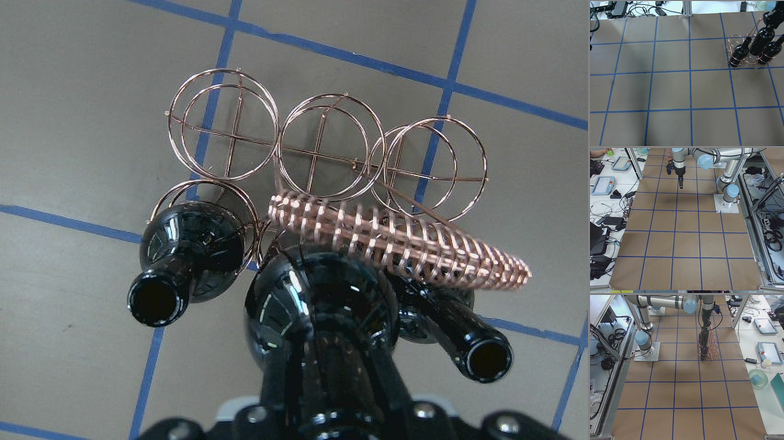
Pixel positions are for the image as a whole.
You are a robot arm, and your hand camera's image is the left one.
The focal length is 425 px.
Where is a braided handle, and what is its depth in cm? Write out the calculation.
Location: (404, 242)
Opposite edges: (270, 200), (527, 278)
Size in the image = √((527 - 270)² + (278 - 200)²) = 269 px
True size ≈ 9.3 cm
Distance from the camera = focal length × true size / size in the image = 425 × 9.3 / 269 = 14.7 cm
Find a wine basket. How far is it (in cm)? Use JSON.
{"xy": [314, 163], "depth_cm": 44.7}
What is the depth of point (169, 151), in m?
0.440
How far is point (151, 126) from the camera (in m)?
0.436
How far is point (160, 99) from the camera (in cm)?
43.3
